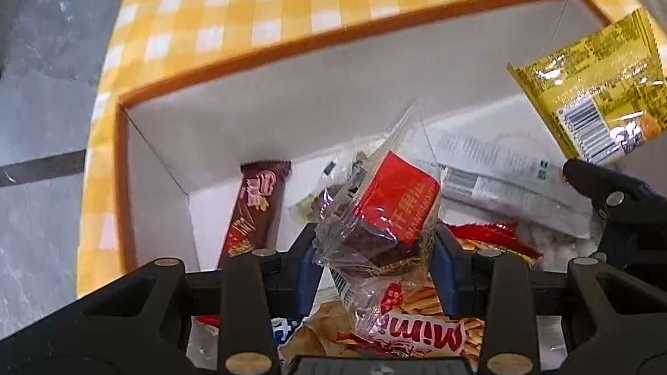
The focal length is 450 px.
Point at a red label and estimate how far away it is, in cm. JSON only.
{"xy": [379, 209], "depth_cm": 12.7}
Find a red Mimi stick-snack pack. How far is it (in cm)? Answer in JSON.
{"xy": [421, 334], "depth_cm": 19.2}
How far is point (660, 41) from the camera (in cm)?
40.1
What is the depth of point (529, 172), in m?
0.289
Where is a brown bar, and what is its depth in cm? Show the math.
Location: (257, 203)
Endpoints: (232, 208), (278, 220)
Span in pixels = sqrt((278 - 232)^2 + (220 - 208)^2) = 48 px
Actual span ≈ 3.1 cm
Distance = focal length * actual span / span in pixels = 450 * 3.1 / 48 = 29.1 cm
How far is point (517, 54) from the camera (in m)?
0.306
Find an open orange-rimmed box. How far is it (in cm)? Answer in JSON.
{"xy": [332, 42], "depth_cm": 23.7}
